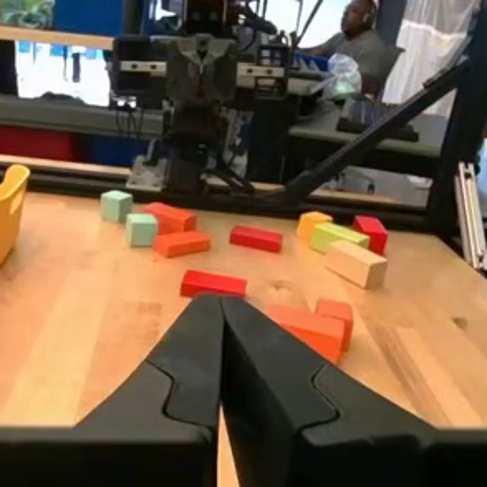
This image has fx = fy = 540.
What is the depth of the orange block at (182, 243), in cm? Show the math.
Real size ≈ 5.8 cm
Edges: (155, 248), (209, 239)
Apparent size = sqrt((209 - 155)^2 + (248 - 239)^2) = 55 px
Depth = focal length * real size / apparent size = 540 * 5.8 / 55 = 56.9 cm
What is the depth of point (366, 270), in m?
0.53
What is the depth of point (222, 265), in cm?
54.1
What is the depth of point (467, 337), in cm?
46.9
